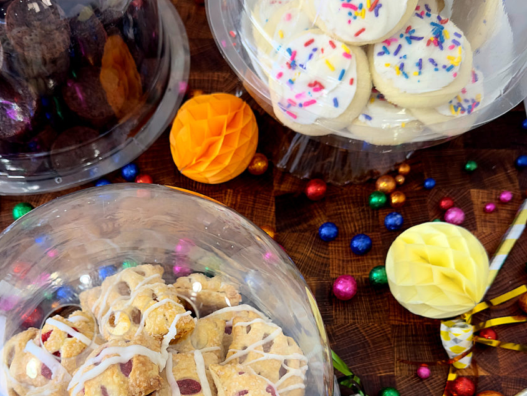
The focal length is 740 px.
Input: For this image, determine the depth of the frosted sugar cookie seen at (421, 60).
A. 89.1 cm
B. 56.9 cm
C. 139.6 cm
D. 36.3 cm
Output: D
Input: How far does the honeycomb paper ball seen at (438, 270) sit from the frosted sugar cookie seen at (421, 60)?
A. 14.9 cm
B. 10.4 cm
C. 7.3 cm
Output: B
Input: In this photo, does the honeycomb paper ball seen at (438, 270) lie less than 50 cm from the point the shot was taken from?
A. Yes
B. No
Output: A
